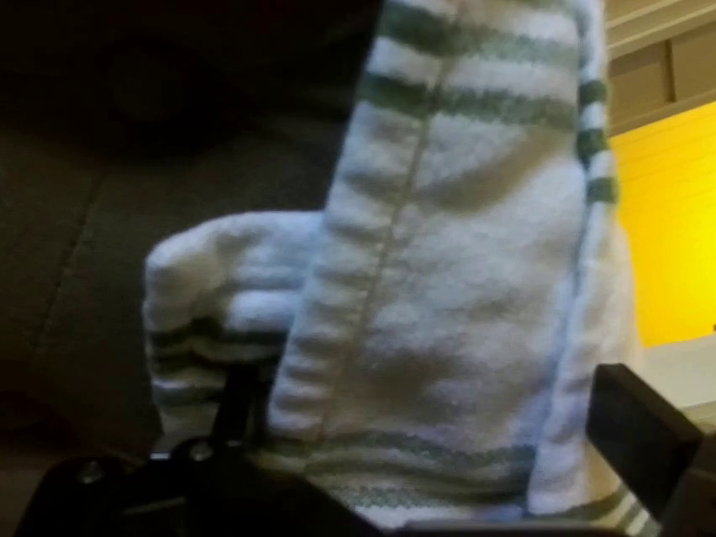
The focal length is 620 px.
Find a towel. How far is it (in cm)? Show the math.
Position in the image: (430, 301)
Opposite edges: (146, 297), (628, 258)
Span in pixels = √((628 − 146)² + (297 − 258)²) = 484 px
Real span ≈ 12.1 cm
Distance from the camera = focal length × real span ÷ span in pixels = 620 × 12.1 ÷ 484 = 15.5 cm
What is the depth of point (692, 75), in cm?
138.2
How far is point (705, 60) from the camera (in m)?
1.36
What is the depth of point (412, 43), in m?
0.12
